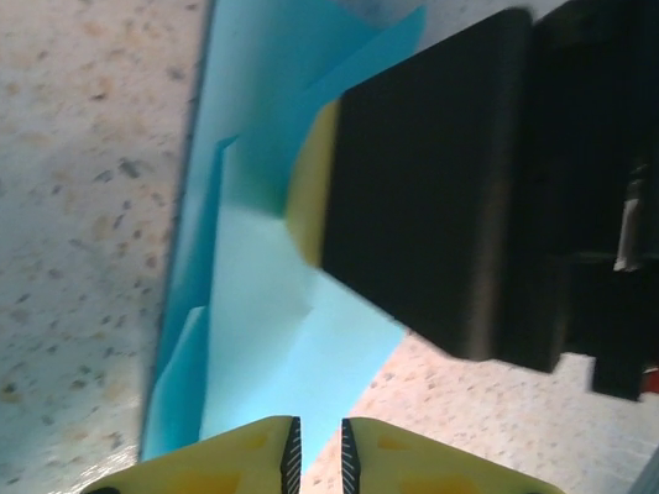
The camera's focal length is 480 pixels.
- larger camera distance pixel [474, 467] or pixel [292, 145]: pixel [292, 145]
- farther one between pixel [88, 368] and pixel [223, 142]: pixel [223, 142]
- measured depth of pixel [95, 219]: 102 millimeters
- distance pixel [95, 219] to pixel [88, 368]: 32 millimeters
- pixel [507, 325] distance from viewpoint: 83 millimeters
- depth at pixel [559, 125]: 83 millimeters
